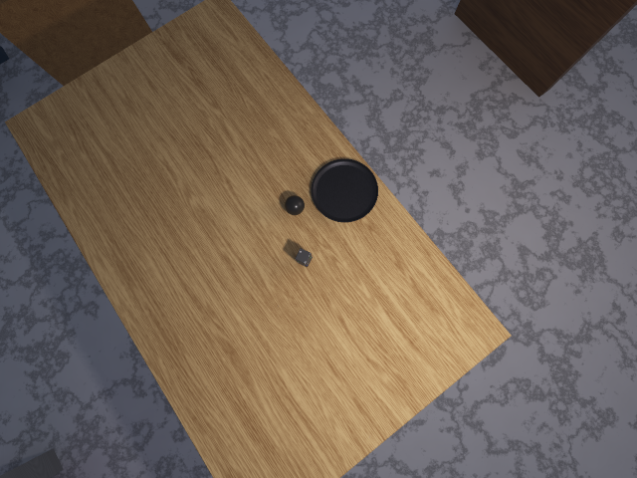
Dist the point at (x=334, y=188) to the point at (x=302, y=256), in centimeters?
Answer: About 16.9 cm.
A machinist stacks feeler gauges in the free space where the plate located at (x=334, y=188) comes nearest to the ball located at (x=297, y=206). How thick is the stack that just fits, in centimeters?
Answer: About 1.9 cm.
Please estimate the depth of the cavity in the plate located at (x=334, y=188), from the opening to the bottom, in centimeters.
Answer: About 0.8 cm.
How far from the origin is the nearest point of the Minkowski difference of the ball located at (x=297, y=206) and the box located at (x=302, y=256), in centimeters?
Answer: About 7.3 cm.
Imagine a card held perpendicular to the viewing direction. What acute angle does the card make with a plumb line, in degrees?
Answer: About 78°.
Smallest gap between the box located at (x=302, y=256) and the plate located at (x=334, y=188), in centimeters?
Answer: About 8.3 cm.
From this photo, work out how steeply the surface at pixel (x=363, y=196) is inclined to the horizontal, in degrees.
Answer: About 0°.
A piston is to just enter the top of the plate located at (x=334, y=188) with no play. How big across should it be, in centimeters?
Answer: About 13.2 cm.
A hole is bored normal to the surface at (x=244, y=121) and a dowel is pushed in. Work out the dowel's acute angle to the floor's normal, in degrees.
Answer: About 0°.
